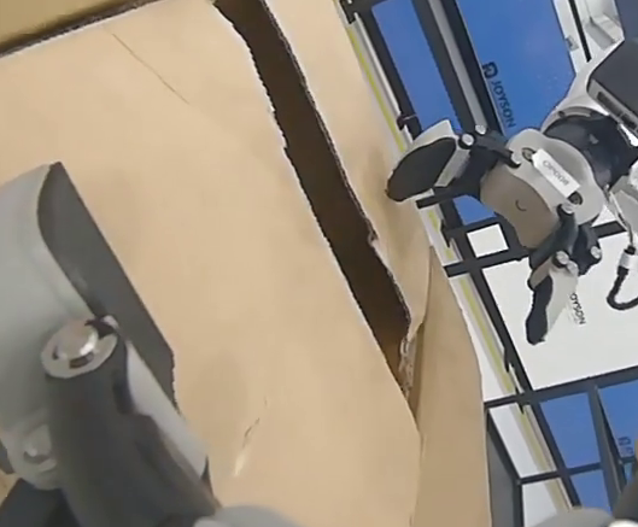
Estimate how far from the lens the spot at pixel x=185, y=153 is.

approx. 0.179 m

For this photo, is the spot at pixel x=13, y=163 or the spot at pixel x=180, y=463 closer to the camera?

the spot at pixel x=180, y=463

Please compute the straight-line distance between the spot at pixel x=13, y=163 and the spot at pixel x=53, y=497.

approx. 0.067 m

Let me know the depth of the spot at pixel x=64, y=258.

approx. 0.091 m

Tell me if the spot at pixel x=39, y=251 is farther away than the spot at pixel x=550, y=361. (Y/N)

N

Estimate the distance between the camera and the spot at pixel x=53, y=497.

approx. 0.095 m

